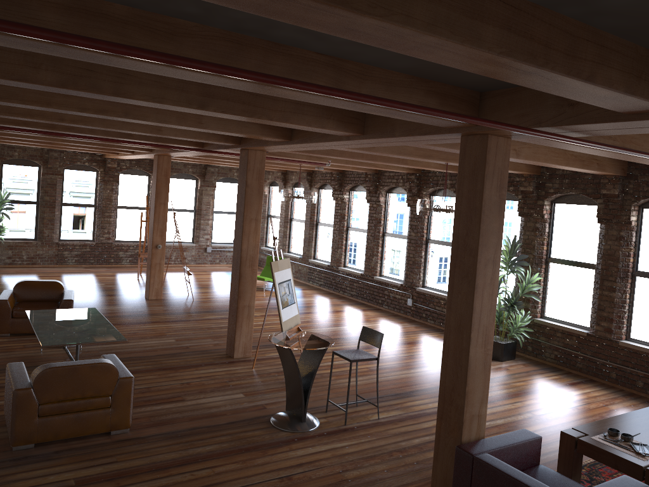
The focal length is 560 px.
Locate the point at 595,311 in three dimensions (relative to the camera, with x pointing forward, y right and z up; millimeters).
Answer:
(8668, 4183, -1453)

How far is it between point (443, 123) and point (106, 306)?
345 inches

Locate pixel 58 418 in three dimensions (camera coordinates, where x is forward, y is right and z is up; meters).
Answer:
(5.20, -2.46, -1.86)

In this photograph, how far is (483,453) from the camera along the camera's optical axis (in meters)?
4.36

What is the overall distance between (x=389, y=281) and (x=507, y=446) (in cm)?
822

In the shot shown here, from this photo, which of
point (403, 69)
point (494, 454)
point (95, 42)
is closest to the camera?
point (95, 42)

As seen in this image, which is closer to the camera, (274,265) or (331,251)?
(274,265)

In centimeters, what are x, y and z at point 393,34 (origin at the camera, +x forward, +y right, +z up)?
(214, 26, 70)

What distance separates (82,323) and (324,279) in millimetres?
8191

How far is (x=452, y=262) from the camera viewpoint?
4723 millimetres

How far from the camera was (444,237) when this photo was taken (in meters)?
11.6

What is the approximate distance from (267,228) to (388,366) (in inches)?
404

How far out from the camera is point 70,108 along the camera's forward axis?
5.47m

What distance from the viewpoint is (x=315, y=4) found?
1868mm

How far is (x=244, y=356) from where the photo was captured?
8354 millimetres

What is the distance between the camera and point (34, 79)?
3.99 metres

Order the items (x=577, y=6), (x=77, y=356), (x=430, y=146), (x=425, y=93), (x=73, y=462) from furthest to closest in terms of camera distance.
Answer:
(x=77, y=356) → (x=430, y=146) → (x=73, y=462) → (x=425, y=93) → (x=577, y=6)

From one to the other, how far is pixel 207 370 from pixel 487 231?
15.4ft

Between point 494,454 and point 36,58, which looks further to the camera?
point 494,454

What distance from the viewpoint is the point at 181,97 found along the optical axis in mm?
4582

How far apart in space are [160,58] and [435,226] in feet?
32.7

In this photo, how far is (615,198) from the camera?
326 inches

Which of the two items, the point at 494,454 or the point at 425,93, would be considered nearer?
the point at 425,93
